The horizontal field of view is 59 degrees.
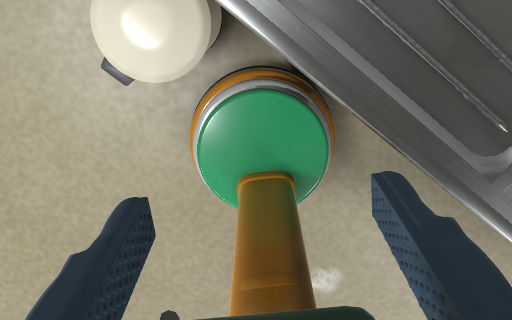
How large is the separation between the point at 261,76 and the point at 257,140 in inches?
6.97

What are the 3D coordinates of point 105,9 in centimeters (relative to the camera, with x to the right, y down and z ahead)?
(-30.2, -30.2, 90.9)

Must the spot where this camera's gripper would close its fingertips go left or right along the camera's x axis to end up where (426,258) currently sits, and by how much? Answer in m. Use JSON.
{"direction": "right", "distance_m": 0.040}

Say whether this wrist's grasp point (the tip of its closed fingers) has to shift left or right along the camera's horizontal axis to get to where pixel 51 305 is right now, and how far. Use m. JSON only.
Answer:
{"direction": "left", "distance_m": 0.050}

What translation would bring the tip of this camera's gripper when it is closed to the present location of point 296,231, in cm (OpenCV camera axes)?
(8.1, 12.9, 76.0)

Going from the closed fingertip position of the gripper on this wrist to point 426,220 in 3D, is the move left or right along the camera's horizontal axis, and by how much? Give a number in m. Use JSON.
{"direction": "right", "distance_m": 0.045}

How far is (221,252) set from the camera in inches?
60.48

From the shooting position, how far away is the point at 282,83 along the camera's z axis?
1186 mm

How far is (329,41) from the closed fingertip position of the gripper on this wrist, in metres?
0.293

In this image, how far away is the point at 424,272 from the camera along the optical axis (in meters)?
0.112

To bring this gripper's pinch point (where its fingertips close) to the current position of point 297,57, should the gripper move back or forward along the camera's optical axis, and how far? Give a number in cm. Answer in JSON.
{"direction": "forward", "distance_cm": 25.9}

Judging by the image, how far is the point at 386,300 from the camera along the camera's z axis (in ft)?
5.254

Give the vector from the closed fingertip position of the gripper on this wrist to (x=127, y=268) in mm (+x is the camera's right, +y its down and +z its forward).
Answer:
(-40, 16, -32)

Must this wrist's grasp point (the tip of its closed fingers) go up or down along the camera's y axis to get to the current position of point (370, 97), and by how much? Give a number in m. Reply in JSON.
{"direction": "up", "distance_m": 0.077}

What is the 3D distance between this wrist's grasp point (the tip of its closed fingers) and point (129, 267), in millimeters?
53

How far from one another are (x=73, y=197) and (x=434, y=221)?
1.491 m

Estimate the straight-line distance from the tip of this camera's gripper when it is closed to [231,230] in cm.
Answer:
135.9

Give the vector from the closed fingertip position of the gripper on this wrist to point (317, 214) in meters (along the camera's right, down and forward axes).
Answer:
(0.200, 0.162, 1.318)

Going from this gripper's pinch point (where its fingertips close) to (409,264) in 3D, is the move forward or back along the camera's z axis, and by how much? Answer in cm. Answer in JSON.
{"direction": "back", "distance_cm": 4.3}

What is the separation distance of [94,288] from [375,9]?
0.379 metres
